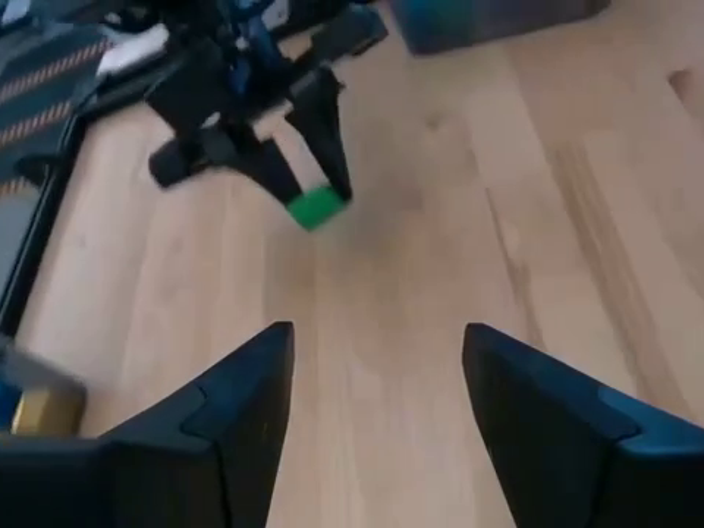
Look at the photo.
Drawing a vertical line through the green block near (320, 204), how many of the blue block near (0, 396) and the green block near (320, 204) lie strictly to its left in the picture: none or one? one
If a box is put right beside the green block near (320, 204) on its right-hand side in the picture, is it horizontally closer to the blue block near (0, 396) than the green block near (320, 204) is? no
